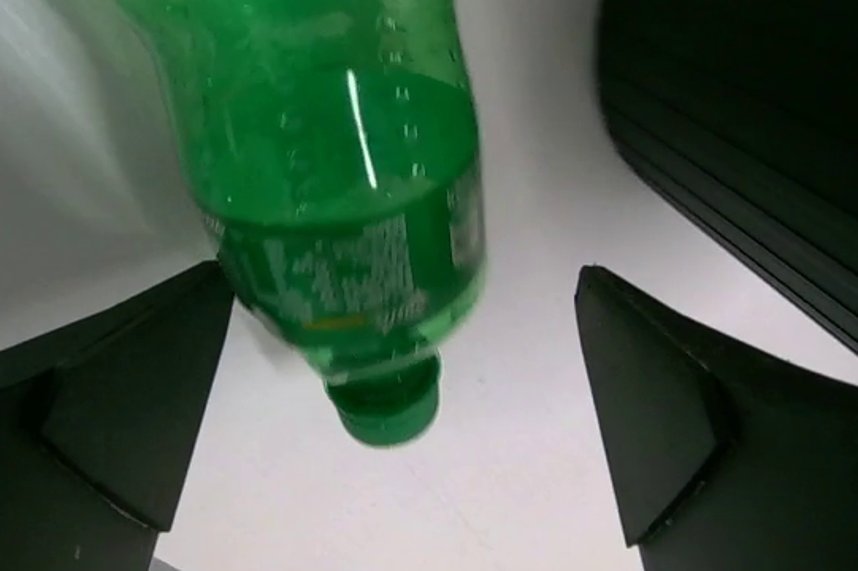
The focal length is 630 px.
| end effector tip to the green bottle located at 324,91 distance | 6.1 cm |
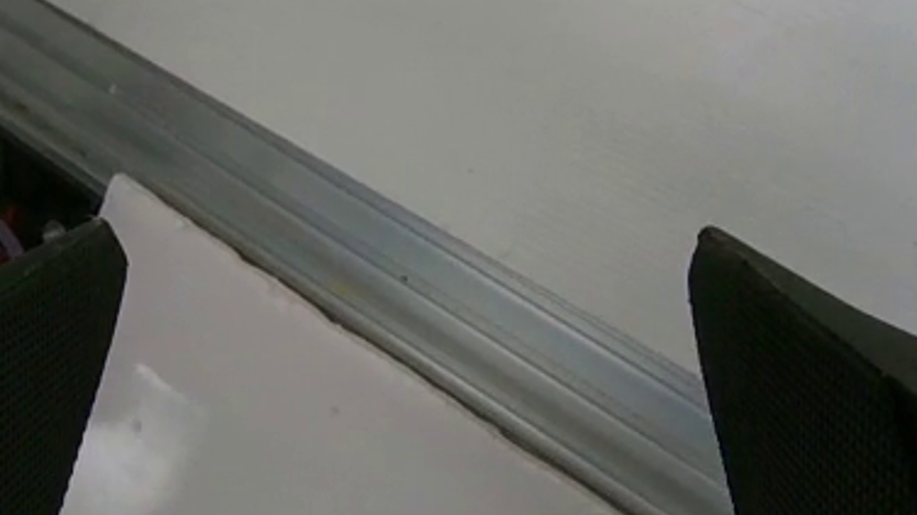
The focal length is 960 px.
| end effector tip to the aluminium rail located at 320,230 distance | 39.5 cm |
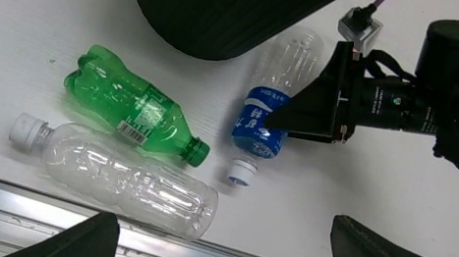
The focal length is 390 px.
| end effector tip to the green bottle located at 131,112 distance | 26.5 cm |
